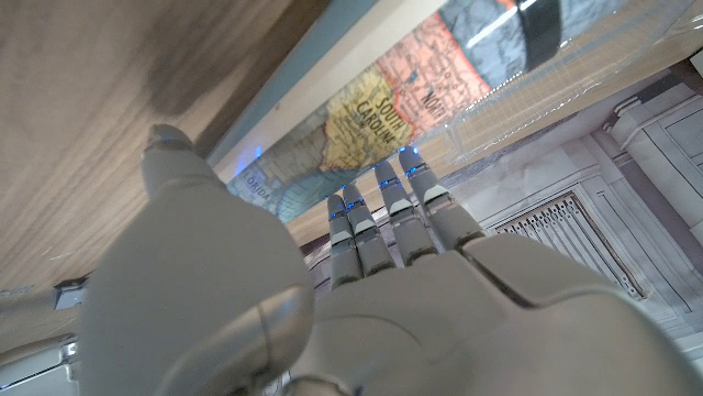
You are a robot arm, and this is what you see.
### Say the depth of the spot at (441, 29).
7.0 cm from the camera.

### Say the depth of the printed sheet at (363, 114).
8.9 cm from the camera.

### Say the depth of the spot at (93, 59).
8.8 cm from the camera.

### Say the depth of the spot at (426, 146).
31.3 cm from the camera.

